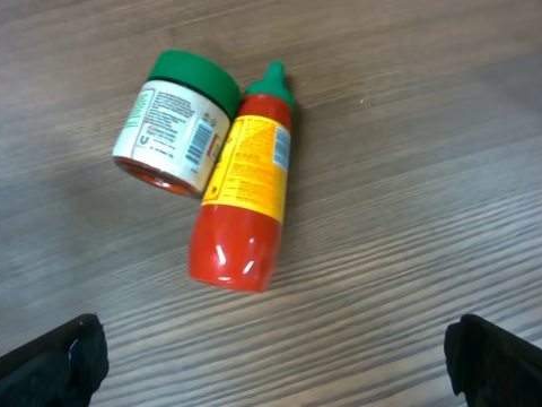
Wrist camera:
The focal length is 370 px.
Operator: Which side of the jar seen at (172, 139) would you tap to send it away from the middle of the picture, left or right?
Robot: right
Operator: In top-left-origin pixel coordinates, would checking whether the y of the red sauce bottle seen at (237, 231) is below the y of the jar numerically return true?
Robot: no
